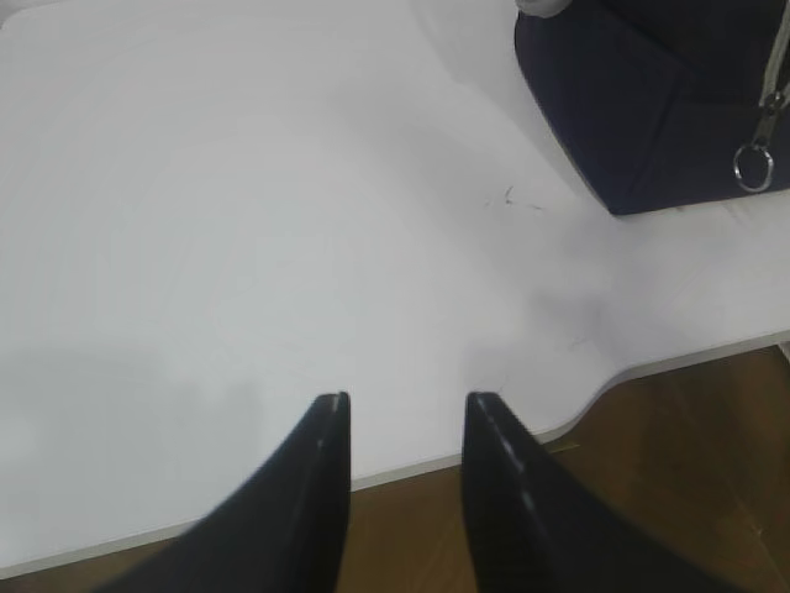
<question>Is moving up or moving down in the wrist cam view what aims the gripper at the zipper?</question>
<answer>In the wrist camera frame, the gripper points at the zipper by going up.</answer>
<question>From the camera, how far is the zipper in centimetres?</question>
<answer>The distance between the camera and the zipper comes out to 33.6 cm.</answer>
<question>Does the zipper sit on the left-hand side of the gripper in this picture?</question>
<answer>nope</answer>
